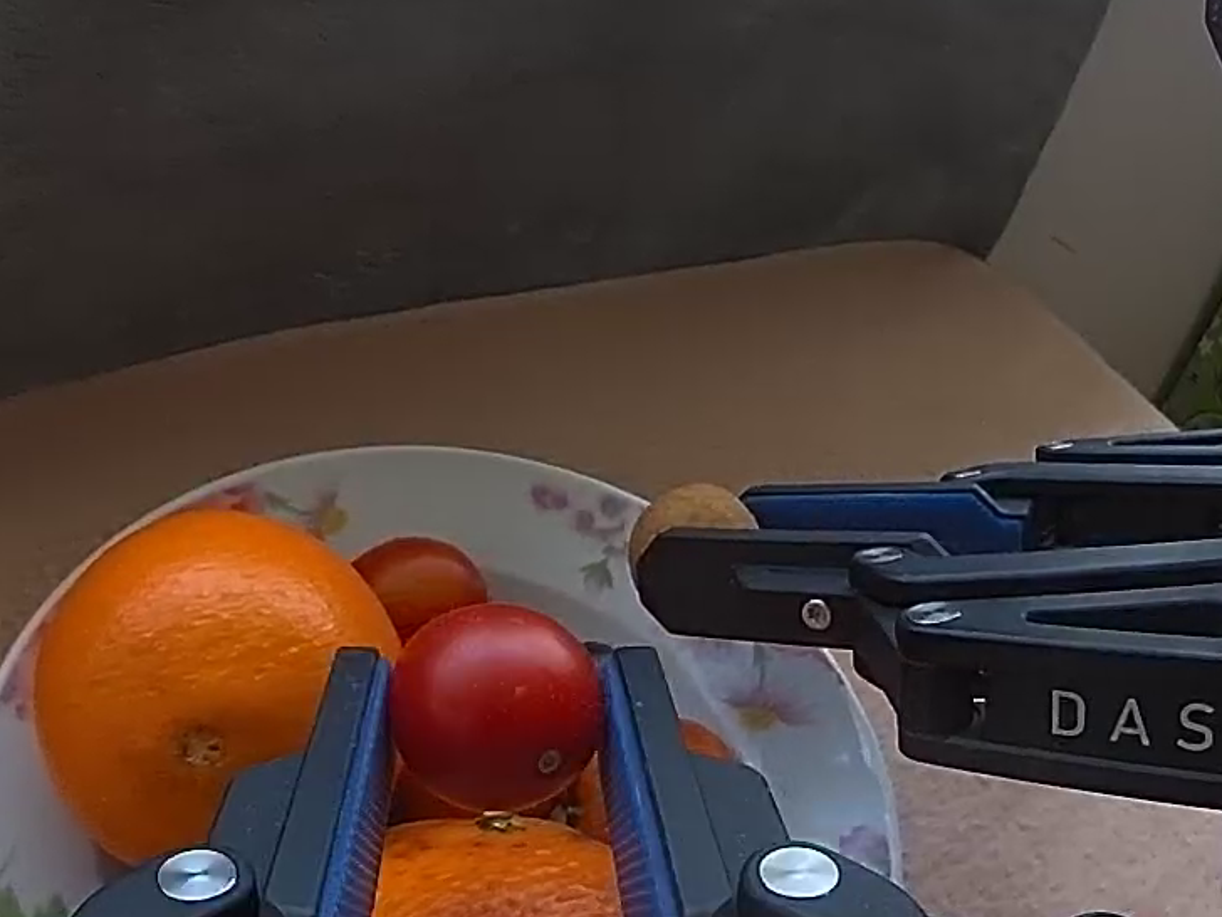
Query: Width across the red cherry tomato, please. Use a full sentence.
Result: The estimated width of the red cherry tomato is 2.3 centimeters.
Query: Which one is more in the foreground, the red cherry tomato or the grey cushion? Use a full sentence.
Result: Of the red cherry tomato and the grey cushion, the lower depth value goes to the red cherry tomato.
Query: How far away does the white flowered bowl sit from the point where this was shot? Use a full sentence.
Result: The range from the camera to the white flowered bowl is 20.7 centimeters.
